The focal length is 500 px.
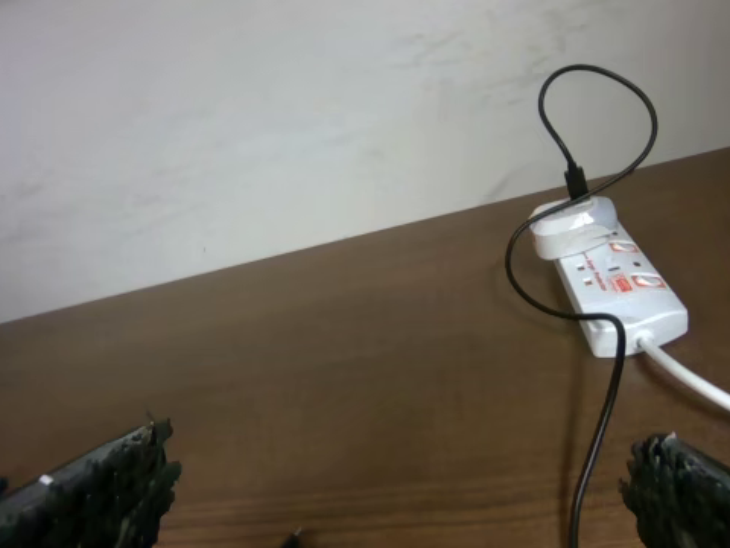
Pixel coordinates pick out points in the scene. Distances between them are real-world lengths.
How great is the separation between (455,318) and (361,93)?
289 mm

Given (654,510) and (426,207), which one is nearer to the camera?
(654,510)

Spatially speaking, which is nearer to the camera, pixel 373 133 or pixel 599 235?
pixel 599 235

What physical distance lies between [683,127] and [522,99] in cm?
18.8

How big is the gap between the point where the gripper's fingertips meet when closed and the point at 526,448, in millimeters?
224

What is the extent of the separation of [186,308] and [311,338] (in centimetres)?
23.1

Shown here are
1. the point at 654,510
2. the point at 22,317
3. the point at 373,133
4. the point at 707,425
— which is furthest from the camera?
the point at 22,317

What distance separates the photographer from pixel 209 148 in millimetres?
614

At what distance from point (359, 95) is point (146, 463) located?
1.727 feet

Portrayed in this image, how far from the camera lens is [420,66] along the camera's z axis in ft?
1.759

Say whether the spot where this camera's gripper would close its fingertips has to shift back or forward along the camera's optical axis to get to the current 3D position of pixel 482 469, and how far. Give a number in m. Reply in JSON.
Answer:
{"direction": "forward", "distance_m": 0.191}

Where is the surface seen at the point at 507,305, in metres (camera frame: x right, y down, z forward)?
(0.122, 0.027, 0.414)

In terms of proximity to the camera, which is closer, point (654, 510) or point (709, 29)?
point (654, 510)

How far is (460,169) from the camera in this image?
589 mm

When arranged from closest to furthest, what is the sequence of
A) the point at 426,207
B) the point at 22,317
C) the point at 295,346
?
the point at 295,346
the point at 426,207
the point at 22,317

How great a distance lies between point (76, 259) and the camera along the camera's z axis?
720mm

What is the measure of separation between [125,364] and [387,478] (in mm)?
364

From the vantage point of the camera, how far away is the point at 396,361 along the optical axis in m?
0.401

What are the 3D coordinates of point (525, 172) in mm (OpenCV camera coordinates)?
(194, -122, 581)

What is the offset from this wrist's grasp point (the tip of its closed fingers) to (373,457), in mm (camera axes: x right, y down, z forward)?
(-2, 85, 228)

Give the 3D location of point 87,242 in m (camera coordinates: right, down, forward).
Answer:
(-0.376, -0.043, 0.703)

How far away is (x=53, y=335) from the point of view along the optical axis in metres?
0.690

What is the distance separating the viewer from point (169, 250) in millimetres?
694

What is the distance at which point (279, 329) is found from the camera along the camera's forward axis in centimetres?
50.8

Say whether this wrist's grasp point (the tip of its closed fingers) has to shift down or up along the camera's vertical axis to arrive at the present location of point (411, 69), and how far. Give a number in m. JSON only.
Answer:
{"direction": "up", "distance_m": 0.260}

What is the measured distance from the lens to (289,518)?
304mm

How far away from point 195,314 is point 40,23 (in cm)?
36.0
